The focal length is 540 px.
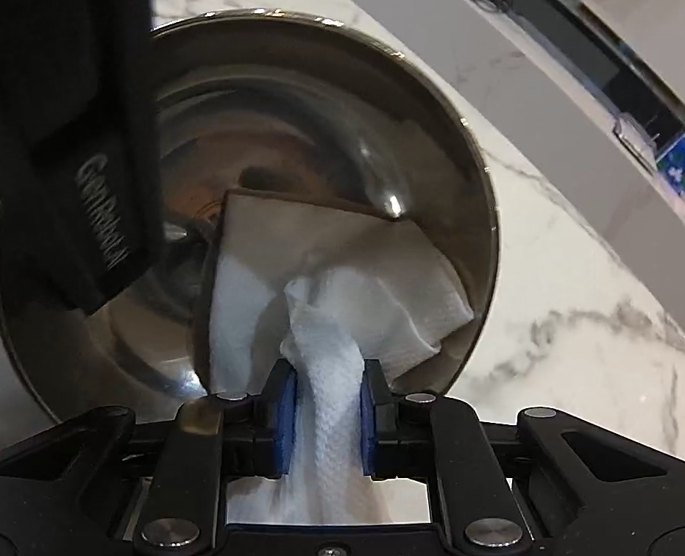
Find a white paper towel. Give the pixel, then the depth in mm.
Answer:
(337, 293), 137 mm

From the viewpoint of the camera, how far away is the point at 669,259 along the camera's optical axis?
1258mm

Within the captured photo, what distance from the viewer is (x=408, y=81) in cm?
11.1

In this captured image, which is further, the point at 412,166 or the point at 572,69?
the point at 572,69

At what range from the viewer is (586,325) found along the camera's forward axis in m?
0.362

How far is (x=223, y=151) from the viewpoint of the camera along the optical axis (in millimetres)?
124

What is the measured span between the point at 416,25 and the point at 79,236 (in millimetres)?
1477

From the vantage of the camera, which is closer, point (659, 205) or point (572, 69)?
point (659, 205)

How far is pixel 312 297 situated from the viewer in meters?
0.137

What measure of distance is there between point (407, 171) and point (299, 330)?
46 millimetres

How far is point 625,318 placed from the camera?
0.408 meters

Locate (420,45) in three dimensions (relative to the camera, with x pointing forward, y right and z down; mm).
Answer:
(1375, 211, -618)

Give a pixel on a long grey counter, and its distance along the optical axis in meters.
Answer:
(469, 38), 1.306 meters

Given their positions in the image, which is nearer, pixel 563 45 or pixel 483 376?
pixel 483 376

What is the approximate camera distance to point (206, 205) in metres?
0.132

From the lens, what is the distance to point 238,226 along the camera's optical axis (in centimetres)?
13.2

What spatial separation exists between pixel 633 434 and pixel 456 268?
26.3 centimetres

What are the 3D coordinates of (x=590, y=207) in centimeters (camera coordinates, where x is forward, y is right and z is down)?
(132.7, 64.6, -17.5)

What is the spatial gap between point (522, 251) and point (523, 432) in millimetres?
300
